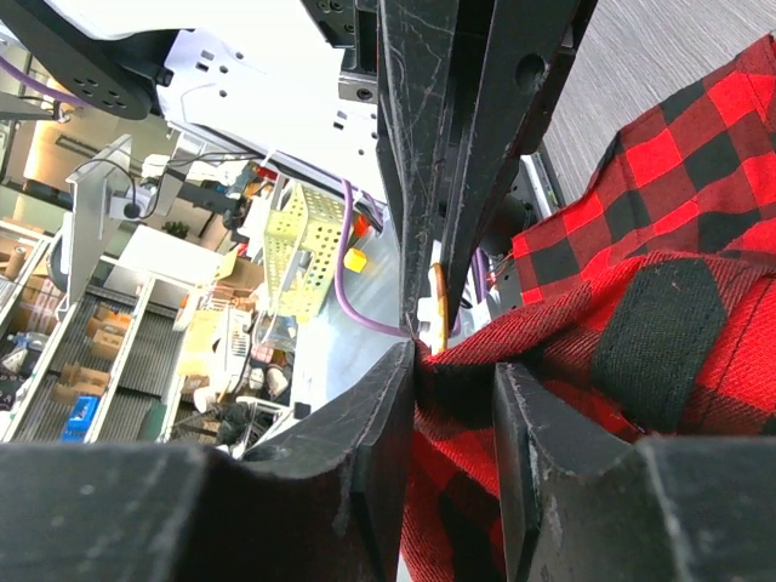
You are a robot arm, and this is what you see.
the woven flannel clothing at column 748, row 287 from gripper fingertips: 77 mm.
